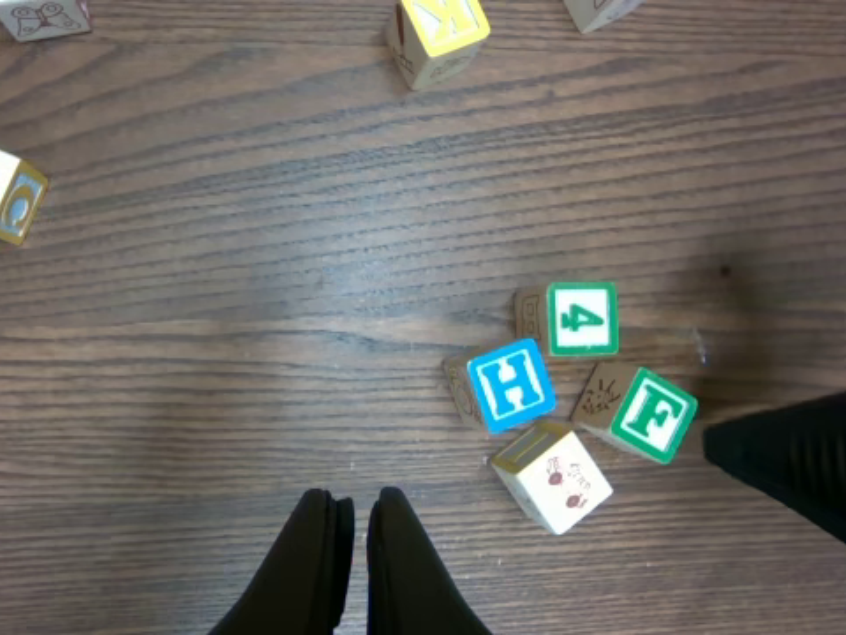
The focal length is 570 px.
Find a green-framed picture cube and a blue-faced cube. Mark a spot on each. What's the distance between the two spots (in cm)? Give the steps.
Green-framed picture cube: pixel (637, 411), depth ≈ 22.9 cm
Blue-faced cube: pixel (503, 390), depth ≈ 22.2 cm
Offset in the image plane ≈ 5.7 cm
Depth offset = 22.9 - 22.2 = 0.7 cm
Straight-line distance = √(offset in the image plane² + depth offset²) = √(5.7² + 0.7²) = 5.7 cm
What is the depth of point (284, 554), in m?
0.069
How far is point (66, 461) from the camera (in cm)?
23.1
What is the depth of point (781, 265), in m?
0.274
